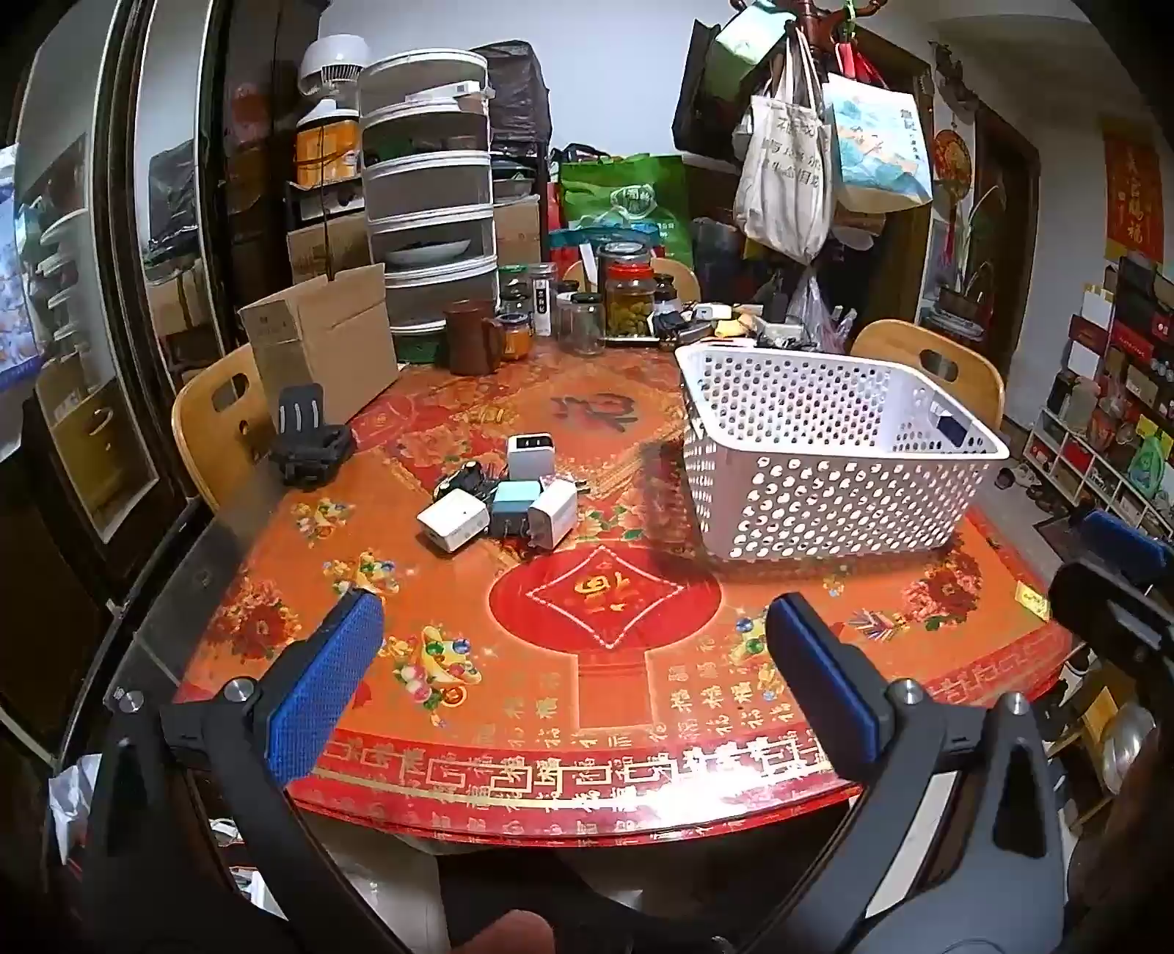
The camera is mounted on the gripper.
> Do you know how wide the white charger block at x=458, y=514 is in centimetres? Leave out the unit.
5.5
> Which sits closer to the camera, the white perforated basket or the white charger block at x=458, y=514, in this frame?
white perforated basket
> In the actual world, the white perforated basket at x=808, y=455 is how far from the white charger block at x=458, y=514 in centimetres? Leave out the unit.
28.6
